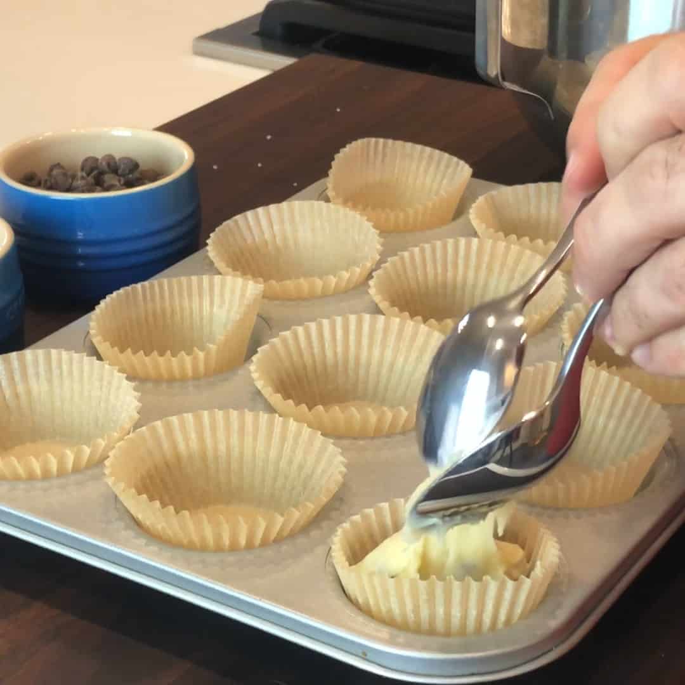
Q: Let me check the distance from the pale yellow batter located at (448,550) to the paper cupcake liner located at (224,477).
A) 10.2 centimeters
B) 18.1 centimeters
A: A)
Q: What is the distance between the camera and the metal spoon located at (480,368)?
A) 51.5 centimeters
B) 27.8 centimeters
C) 95.5 centimeters
A: A)
Q: Compute the real length of the paper cupcake liner located at (224,477).
A) 4.5 centimeters
B) 1.6 centimeters
C) 7.6 centimeters
D) 2.7 centimeters
A: C)
